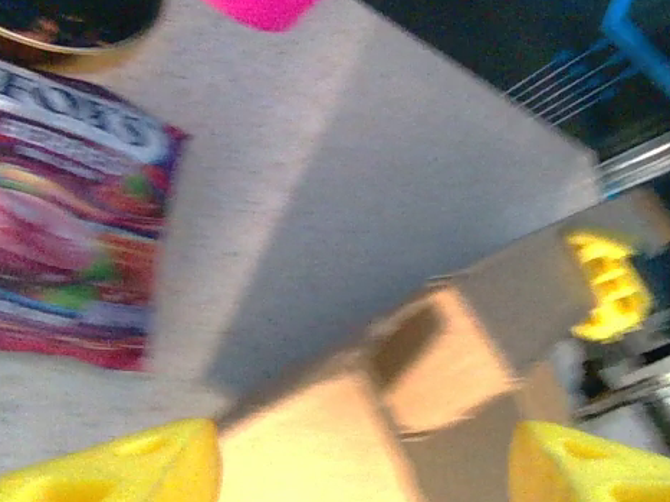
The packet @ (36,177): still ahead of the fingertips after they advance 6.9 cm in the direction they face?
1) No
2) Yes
2)
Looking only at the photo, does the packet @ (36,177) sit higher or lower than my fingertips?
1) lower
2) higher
2)
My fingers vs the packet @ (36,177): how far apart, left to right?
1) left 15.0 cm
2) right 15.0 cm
1)
